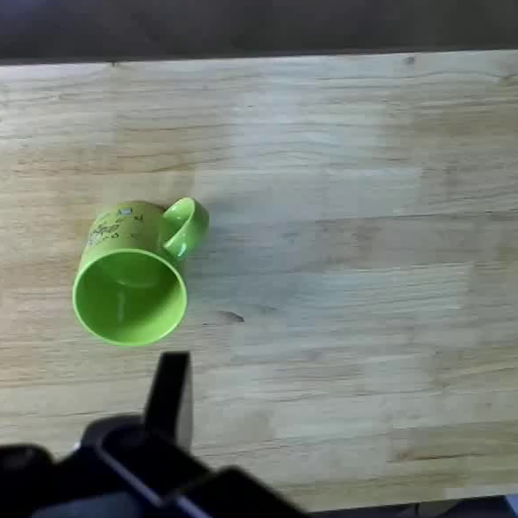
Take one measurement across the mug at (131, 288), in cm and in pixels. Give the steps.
Real size ~ 12.3 cm
Edge pixels: (117, 344), (154, 202)
Size in the image = sqrt((154 - 117)**2 + (344 - 202)**2) = 147 px
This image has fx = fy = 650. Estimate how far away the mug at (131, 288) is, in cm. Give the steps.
Depth = focal length * real size / size in the image = 650 * 12.3 / 147 = 54.4 cm
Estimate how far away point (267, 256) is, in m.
0.589
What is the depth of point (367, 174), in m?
0.559
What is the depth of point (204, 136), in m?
0.528
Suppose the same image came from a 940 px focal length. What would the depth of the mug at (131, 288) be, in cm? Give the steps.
Depth = focal length * real size / size in the image = 940 * 12.3 / 147 = 78.7 cm
